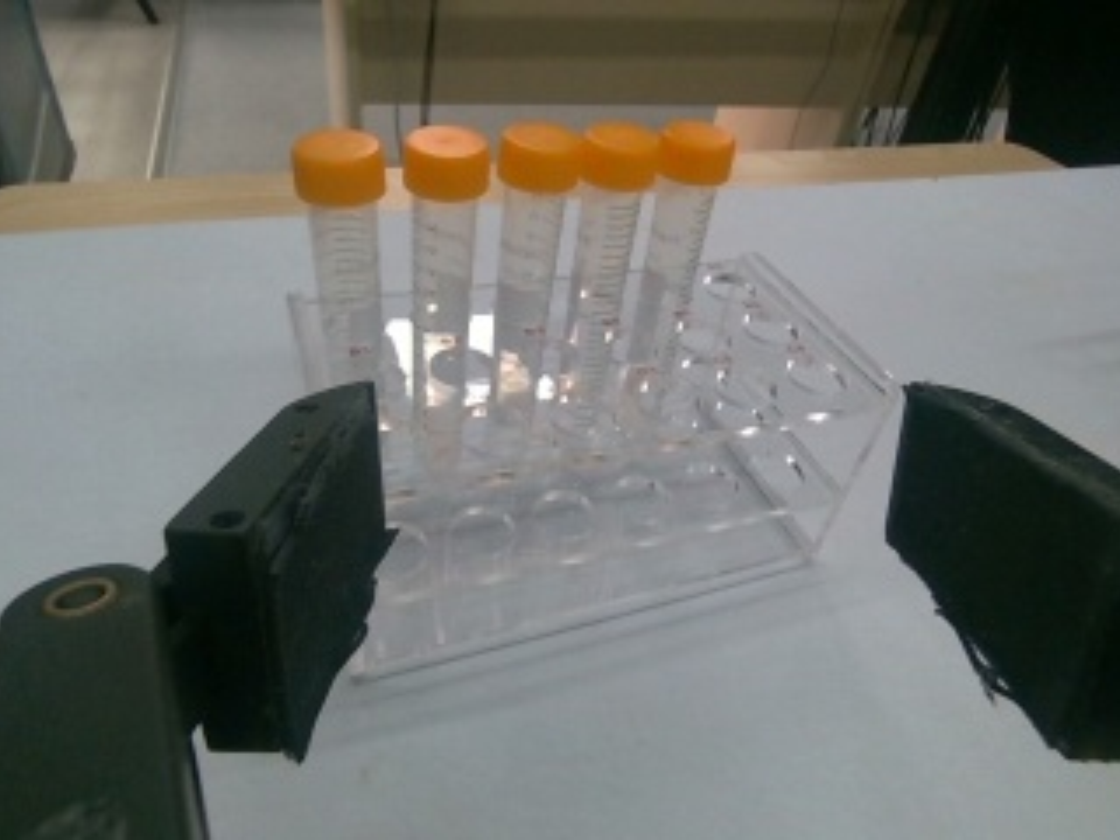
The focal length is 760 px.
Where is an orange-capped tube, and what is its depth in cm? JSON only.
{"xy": [334, 152], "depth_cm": 17.0}
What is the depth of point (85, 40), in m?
2.60
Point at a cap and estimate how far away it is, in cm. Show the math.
Position in the image: (698, 145)
Edges: (659, 152), (733, 152)
Size in pixels = 733 - 659 = 74 px
Physical size ~ 1.9 cm
Distance = focal length * physical size / size in pixels = 760 * 1.9 / 74 = 19.5 cm
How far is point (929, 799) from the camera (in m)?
0.20
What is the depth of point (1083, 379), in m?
0.36
